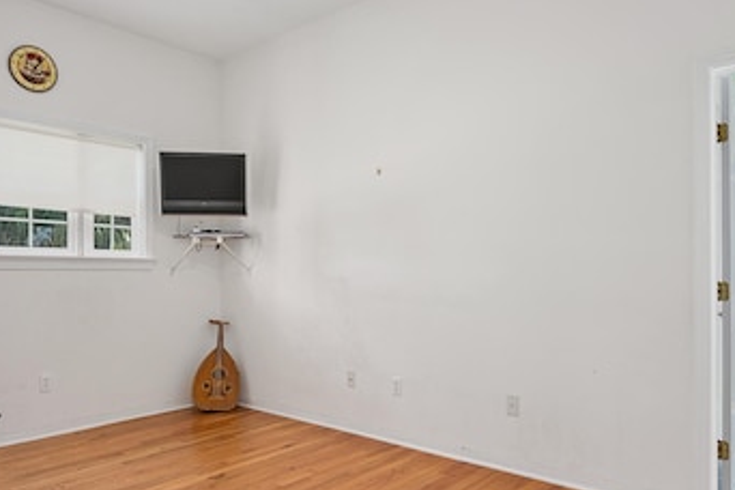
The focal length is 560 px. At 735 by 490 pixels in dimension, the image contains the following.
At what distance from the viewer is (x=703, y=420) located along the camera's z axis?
8.38ft

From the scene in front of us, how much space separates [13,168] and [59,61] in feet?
2.71

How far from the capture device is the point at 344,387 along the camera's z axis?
400 cm

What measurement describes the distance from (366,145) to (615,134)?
1.65m

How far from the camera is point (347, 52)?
4053 mm

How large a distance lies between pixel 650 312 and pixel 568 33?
1.51 meters

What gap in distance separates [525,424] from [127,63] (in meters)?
3.84

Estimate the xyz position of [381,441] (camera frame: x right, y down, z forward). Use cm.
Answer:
(9, 133, 372)

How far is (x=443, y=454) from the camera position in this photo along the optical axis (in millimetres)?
3417

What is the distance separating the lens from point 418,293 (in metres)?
3.62

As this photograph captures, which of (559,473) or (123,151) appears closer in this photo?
(559,473)

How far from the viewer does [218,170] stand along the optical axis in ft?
14.8

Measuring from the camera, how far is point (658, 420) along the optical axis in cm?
268

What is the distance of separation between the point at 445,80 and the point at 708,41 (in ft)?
4.56

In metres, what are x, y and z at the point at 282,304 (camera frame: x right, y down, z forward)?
(-0.69, 0.48, 4.46)

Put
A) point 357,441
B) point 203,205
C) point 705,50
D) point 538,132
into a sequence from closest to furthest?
1. point 705,50
2. point 538,132
3. point 357,441
4. point 203,205

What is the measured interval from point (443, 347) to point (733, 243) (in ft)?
5.30

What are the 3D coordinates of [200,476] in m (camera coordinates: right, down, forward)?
(-0.93, 1.29, 3.04)

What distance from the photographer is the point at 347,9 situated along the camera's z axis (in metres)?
4.07

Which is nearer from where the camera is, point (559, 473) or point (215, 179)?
point (559, 473)

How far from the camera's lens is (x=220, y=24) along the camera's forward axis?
4287 mm

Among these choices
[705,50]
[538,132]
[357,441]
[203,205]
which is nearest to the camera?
[705,50]
